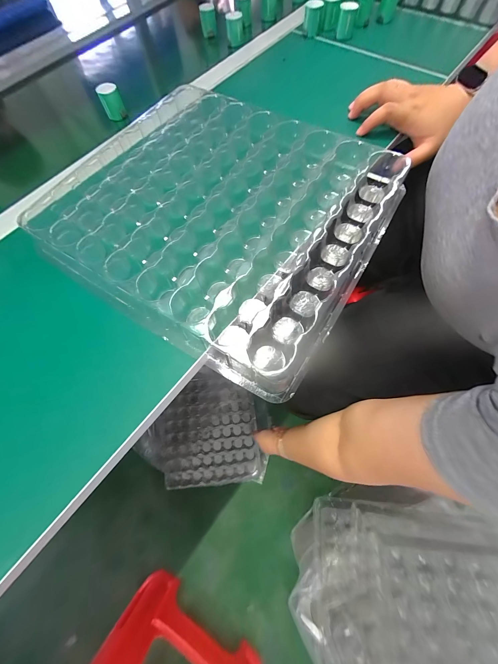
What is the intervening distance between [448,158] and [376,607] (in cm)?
63.0

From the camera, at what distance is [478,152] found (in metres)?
0.215

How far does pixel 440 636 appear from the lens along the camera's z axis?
377 millimetres

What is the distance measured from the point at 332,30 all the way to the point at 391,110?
0.300m

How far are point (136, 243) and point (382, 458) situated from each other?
0.369 m

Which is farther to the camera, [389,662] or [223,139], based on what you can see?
[389,662]

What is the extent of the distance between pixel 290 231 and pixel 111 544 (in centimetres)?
113.7

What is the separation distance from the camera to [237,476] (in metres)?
0.798

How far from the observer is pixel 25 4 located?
55.3cm

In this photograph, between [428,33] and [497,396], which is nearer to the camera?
[497,396]

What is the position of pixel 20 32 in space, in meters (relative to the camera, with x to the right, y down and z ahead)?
(-0.517, -0.676, 0.560)

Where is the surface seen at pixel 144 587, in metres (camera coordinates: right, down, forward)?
(-0.298, 0.730, 0.709)

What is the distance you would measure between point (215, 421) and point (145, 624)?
0.487 metres

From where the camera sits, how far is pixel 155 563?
855mm

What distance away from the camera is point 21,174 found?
3.188 feet

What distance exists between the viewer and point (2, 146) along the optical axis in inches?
33.52

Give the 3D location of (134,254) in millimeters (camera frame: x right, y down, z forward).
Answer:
(-129, -87, 280)

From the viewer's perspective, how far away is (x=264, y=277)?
0.268 meters

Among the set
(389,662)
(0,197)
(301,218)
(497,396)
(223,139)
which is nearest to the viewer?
(497,396)

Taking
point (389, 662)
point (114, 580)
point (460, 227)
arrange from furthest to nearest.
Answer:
1. point (114, 580)
2. point (389, 662)
3. point (460, 227)

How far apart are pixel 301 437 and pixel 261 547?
66.7cm

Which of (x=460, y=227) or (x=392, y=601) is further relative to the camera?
(x=392, y=601)

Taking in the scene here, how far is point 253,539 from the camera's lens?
809 millimetres
